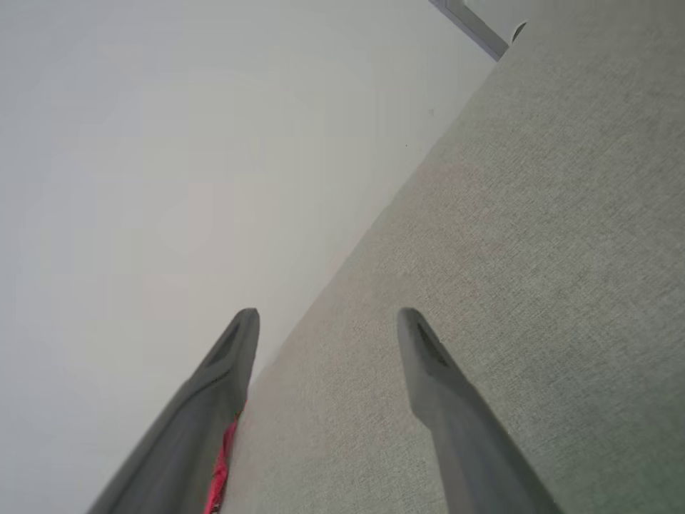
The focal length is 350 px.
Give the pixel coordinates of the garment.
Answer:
(220, 467)

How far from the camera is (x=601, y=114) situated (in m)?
0.189

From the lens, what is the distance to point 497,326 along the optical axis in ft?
0.632

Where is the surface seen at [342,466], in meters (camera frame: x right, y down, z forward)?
(-0.001, 0.154, 0.258)

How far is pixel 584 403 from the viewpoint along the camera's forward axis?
0.481 feet

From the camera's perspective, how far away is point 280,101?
1.585ft

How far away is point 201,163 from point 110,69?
0.155 meters

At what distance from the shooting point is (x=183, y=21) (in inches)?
16.47

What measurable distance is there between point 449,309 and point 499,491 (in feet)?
0.577

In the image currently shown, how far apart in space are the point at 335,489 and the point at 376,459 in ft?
0.171

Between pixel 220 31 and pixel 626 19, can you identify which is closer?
pixel 626 19

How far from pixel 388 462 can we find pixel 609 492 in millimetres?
123

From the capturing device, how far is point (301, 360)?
0.412 meters

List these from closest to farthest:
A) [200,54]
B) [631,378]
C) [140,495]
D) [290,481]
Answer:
1. [140,495]
2. [631,378]
3. [290,481]
4. [200,54]

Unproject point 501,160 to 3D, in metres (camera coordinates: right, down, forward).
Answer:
(0.108, -0.065, 0.246)

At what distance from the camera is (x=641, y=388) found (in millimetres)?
133

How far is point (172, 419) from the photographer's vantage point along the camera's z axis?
0.227 feet
